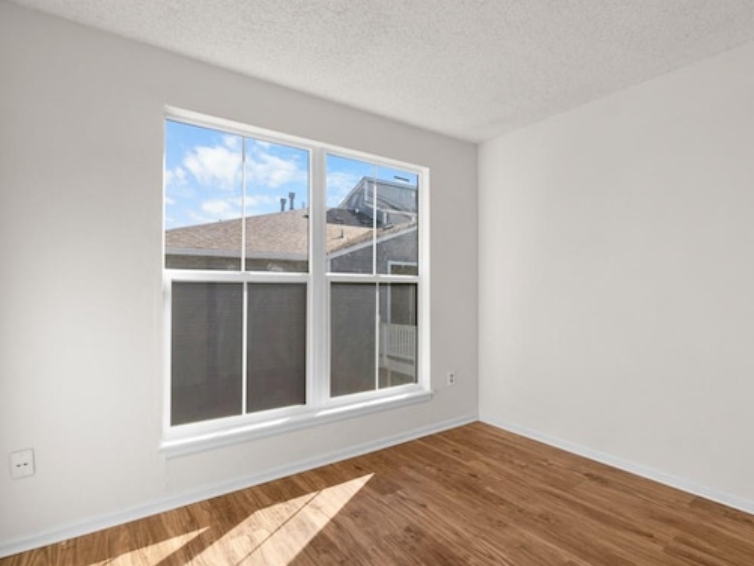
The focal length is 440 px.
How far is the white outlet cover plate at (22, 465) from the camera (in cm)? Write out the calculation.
Edge pixels: (22, 449), (22, 478)
Real span ≈ 13.4 cm
Span in the image = 478 - 449 = 29 px
Depth = focal length · real span / span in the image = 440 · 13.4 / 29 = 203.3 cm
